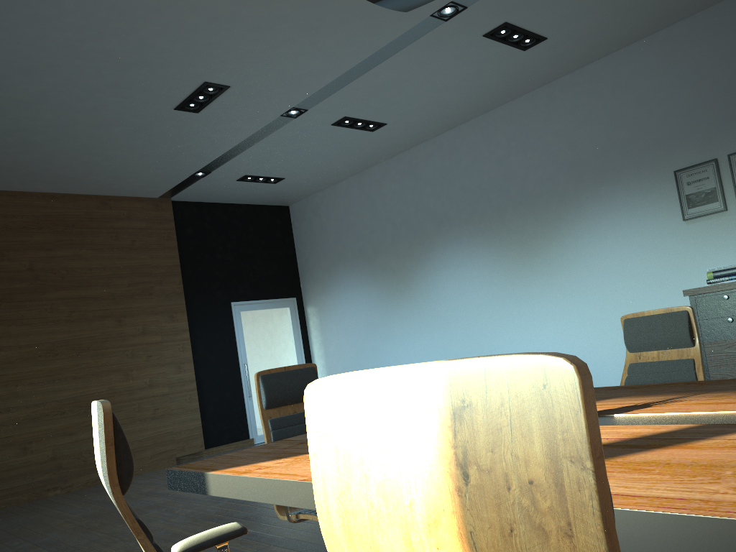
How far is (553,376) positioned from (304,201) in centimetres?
1001

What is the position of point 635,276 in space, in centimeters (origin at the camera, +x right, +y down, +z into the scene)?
(268, -29, 640)

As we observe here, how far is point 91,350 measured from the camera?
8.09 metres

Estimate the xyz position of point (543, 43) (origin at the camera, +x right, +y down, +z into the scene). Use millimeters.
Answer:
(1641, -2447, 5947)

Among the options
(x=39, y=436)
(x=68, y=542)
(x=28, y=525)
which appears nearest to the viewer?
(x=68, y=542)

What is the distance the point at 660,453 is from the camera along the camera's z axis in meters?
1.50

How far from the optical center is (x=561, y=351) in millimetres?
7065

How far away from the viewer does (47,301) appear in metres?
7.83

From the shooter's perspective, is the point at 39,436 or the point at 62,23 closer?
the point at 62,23

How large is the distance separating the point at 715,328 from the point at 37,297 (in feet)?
24.1

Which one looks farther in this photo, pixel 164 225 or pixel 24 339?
pixel 164 225

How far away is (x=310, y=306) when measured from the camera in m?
10.4

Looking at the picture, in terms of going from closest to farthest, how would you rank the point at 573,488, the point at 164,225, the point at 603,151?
the point at 573,488 → the point at 603,151 → the point at 164,225

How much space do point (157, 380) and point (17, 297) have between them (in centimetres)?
200

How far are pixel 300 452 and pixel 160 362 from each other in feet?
22.1

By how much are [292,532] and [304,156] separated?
518 centimetres

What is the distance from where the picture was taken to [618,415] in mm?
2164

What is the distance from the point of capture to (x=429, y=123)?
7.68 meters

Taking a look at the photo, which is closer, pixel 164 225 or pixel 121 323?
pixel 121 323

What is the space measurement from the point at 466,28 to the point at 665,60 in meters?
2.08

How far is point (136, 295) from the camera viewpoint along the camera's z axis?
8.58m

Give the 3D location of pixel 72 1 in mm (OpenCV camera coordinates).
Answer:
(-1953, -2010, 4215)

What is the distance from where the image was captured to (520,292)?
7.42 metres
